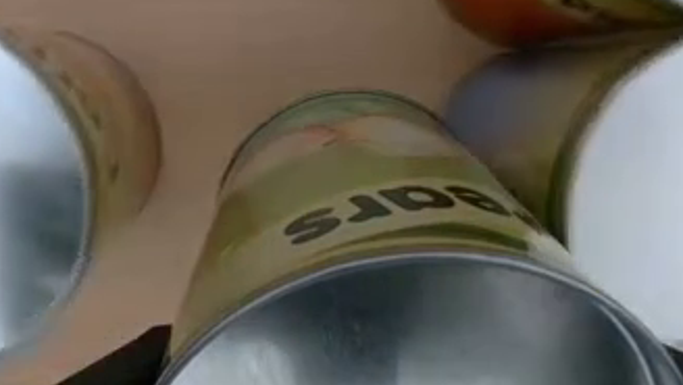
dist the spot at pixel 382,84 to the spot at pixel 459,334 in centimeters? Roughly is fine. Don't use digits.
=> Fifteen centimetres
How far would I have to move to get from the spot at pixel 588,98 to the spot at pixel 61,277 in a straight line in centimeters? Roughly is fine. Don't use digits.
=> Eleven centimetres
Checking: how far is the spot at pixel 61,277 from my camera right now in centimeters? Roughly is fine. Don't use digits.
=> Thirteen centimetres
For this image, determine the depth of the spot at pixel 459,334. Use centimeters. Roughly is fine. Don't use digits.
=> Nine centimetres
